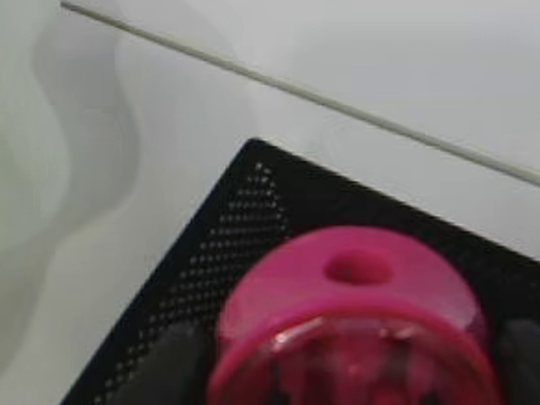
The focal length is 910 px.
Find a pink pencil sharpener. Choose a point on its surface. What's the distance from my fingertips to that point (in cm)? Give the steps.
Where the fingertips would meet: at (346, 349), depth ≈ 12.1 cm
Pink pencil sharpener: at (352, 391), depth ≈ 9.7 cm
Ahead = object depth − fingertip depth = 9.7 − 12.1 = -2.4 cm
Right of the fingertips ≈ 0.1 cm
Down from the fingertips ≈ -0.1 cm
Distance = √(ahead² + right² + down²) = √((-2.4)² + 0.1² + (-0.1)²) = 2.4 cm
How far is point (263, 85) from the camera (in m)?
0.313
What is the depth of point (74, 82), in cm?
32.5
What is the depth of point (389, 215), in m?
0.162
